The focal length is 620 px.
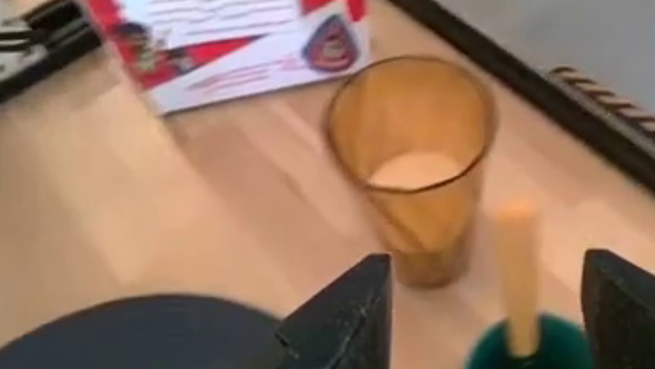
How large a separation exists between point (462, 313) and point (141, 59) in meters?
0.322

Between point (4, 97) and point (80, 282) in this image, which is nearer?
point (80, 282)

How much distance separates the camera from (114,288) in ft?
1.590

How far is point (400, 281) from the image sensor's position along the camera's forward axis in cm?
43.8

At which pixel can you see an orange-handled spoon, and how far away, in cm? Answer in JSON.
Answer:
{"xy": [519, 282], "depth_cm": 28.3}

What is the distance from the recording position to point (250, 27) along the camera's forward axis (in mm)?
500

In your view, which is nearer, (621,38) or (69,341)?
(69,341)

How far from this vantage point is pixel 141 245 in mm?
501

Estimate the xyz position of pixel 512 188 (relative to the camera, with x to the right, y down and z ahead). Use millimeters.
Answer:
(143, 3, 459)

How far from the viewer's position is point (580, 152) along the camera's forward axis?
46.2 centimetres

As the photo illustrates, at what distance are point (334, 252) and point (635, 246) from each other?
0.220 metres

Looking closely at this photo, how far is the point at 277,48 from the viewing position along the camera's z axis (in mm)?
517

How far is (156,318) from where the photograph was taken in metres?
0.459

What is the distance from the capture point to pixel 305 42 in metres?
0.516

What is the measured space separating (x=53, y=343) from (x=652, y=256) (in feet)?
1.402

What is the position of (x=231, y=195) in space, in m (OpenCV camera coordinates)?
(-0.074, 0.009, 0.509)

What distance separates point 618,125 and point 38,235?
0.467 meters

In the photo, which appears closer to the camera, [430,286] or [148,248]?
[430,286]
